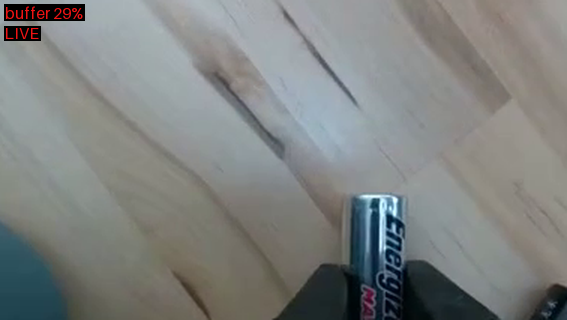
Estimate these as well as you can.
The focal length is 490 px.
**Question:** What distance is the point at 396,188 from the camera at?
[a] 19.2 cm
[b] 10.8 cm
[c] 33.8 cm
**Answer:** [b] 10.8 cm

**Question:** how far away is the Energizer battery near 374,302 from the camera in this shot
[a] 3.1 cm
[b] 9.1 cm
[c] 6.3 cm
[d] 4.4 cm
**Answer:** [b] 9.1 cm

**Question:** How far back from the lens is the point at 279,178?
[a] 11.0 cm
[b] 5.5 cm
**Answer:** [a] 11.0 cm

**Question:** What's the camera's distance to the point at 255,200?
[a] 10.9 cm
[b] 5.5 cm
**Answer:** [a] 10.9 cm

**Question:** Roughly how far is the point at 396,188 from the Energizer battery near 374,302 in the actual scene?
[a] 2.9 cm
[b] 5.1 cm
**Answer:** [a] 2.9 cm

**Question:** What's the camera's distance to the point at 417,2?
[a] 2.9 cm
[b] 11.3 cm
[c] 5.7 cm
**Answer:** [b] 11.3 cm

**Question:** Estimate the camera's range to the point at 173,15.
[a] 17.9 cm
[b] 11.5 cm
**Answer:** [b] 11.5 cm

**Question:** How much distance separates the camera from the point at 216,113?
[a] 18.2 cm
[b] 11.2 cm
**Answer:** [b] 11.2 cm

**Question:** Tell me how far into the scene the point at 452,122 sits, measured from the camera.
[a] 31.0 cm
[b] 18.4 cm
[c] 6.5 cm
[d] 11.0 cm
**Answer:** [d] 11.0 cm

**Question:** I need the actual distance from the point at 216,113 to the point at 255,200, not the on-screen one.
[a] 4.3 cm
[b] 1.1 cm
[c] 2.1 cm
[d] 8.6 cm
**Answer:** [c] 2.1 cm

